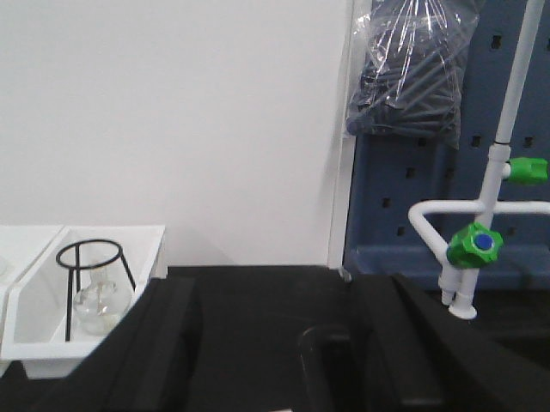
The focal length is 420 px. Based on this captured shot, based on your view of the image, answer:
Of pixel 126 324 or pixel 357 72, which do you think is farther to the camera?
pixel 357 72

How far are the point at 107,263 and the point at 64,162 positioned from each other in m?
0.247

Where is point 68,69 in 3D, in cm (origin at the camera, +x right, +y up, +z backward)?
(-31.4, 19.2, -65.0)

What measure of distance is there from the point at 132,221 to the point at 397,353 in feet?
2.360

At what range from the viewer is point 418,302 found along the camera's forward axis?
96mm

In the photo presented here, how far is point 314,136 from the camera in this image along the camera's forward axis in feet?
2.359

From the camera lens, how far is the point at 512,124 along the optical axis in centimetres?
56.5

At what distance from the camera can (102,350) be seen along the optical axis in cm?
8.5

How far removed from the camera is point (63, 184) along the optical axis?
0.713 metres

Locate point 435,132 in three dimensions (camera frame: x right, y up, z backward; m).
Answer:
(0.241, 0.094, -0.642)

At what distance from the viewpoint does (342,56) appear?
67.5 cm

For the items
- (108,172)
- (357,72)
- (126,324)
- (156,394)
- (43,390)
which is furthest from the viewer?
(108,172)

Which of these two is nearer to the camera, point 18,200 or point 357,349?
point 357,349

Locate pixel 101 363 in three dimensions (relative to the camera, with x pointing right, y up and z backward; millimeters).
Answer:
(-32, -32, -80)

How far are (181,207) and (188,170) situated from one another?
2.75 inches

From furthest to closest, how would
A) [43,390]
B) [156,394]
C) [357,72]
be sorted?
[357,72] → [43,390] → [156,394]

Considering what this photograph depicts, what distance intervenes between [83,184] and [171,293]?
2.243ft

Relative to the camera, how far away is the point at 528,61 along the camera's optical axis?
1.759ft

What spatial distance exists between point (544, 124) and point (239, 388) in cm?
63.1

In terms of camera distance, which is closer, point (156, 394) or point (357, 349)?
point (156, 394)

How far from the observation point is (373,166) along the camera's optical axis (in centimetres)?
71.4

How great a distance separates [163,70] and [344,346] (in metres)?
0.494

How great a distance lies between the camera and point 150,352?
84mm
